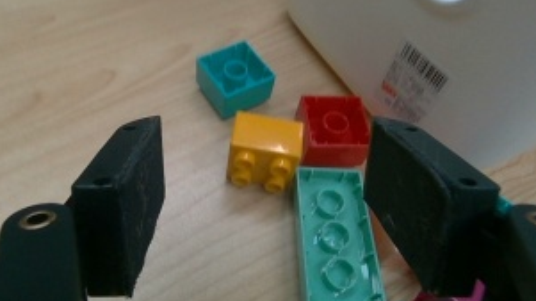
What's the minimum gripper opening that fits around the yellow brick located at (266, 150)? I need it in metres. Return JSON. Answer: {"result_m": 0.030}
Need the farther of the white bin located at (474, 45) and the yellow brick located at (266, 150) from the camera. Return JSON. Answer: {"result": "yellow brick"}
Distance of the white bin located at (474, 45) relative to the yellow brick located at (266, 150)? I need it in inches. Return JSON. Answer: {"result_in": 3.5}
